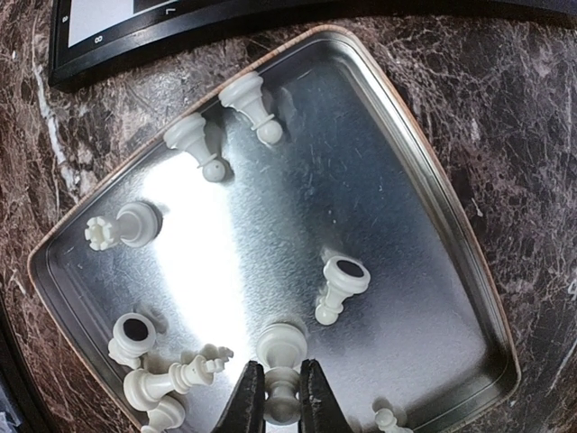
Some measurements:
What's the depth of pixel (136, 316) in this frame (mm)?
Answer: The camera is 114 millimeters from pixel (136, 316).
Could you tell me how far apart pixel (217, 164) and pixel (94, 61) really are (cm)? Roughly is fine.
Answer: Straight line: 7 centimeters.
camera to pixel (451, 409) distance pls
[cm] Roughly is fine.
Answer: Estimated at 11 centimeters.
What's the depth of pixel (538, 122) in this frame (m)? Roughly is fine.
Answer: 0.09 meters.
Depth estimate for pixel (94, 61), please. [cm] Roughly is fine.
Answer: Close to 9 centimeters.
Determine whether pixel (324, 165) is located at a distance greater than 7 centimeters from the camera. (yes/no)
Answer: Yes
